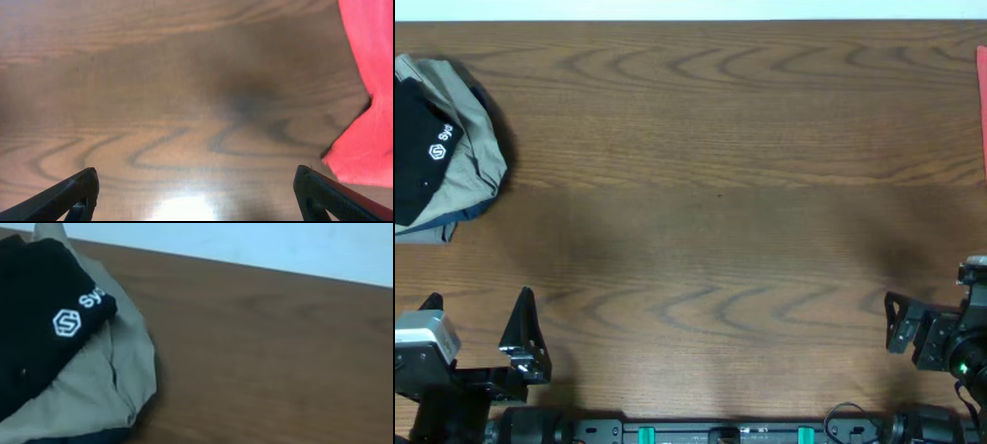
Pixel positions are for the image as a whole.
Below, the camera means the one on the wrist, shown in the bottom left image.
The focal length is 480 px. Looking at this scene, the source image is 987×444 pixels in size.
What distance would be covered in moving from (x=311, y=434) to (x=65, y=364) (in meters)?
0.27

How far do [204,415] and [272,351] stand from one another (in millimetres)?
136

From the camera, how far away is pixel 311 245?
28.87 inches

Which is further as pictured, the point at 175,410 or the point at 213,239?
the point at 213,239

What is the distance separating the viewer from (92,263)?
0.60 meters

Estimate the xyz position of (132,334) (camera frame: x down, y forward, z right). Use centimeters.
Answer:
(0.0, 53.2, -6.4)

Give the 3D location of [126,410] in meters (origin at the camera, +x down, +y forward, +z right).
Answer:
(0.070, 0.462, -0.060)

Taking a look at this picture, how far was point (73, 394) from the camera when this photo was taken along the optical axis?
1.505ft

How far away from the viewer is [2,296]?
1.569 ft

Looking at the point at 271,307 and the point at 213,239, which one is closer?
the point at 271,307

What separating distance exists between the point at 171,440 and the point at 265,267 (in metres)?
0.36

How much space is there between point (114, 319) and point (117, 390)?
9.5 centimetres

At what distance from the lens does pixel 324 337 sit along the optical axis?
0.66 m

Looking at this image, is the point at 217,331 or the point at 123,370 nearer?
the point at 123,370

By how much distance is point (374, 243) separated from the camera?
704 millimetres

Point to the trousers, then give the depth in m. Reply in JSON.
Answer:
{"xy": [51, 405], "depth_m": 0.454}

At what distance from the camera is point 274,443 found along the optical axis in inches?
20.78

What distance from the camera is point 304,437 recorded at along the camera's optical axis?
1.751 feet
